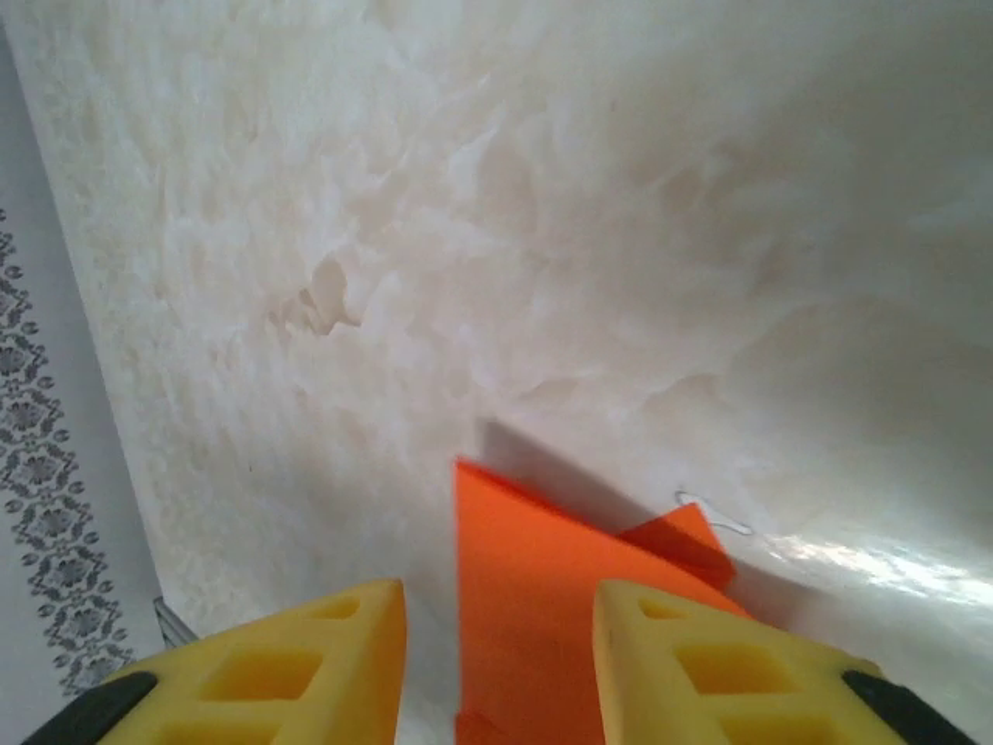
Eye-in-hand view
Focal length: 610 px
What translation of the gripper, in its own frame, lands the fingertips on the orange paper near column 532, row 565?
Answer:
Right 1.0 centimetres, down 4.7 centimetres and forward 6.1 centimetres.
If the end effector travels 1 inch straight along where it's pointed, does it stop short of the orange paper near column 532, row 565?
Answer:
Yes.
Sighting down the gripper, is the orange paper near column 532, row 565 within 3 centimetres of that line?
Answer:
No.
